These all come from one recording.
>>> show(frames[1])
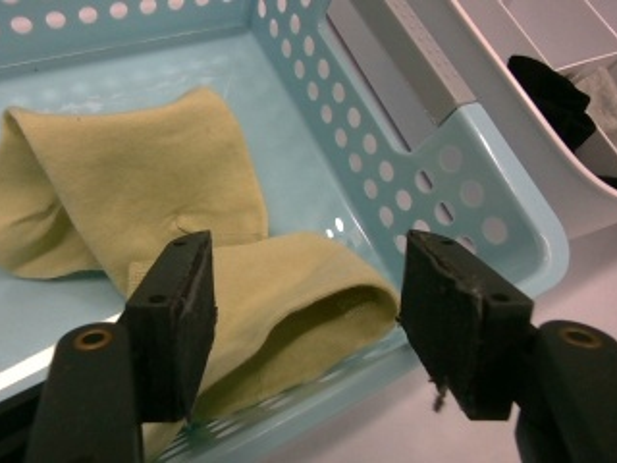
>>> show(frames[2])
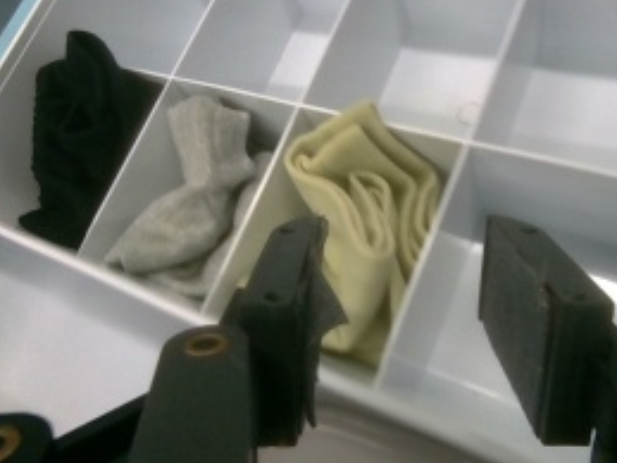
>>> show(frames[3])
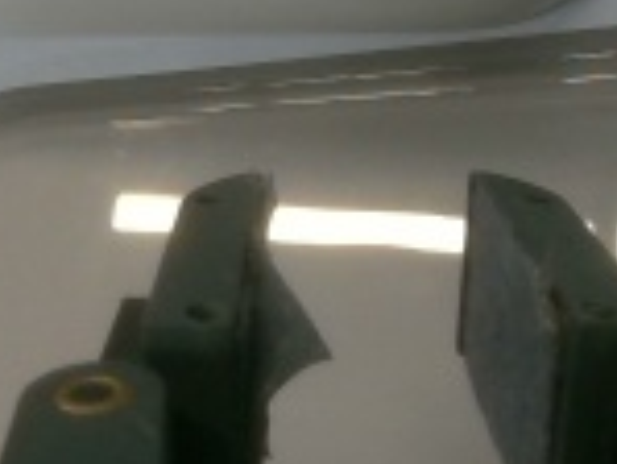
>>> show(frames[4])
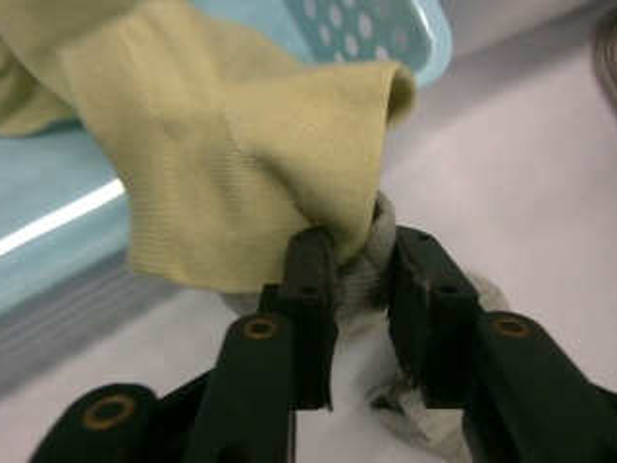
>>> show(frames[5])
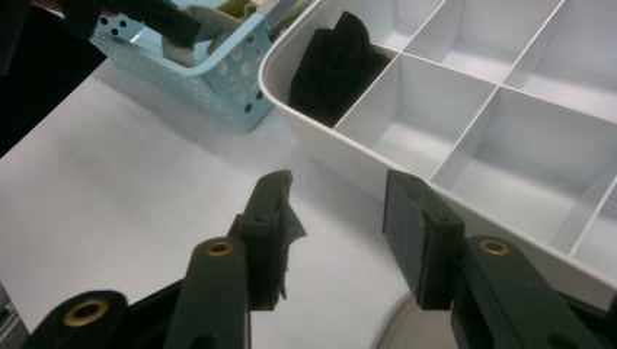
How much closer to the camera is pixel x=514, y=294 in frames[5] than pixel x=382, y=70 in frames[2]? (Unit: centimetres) 17.1 cm
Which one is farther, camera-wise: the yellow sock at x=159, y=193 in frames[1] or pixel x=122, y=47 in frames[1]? pixel x=122, y=47 in frames[1]
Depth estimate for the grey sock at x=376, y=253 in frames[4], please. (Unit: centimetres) 9.8 cm
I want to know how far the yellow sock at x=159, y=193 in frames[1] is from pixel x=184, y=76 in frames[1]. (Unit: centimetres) 8.9 cm
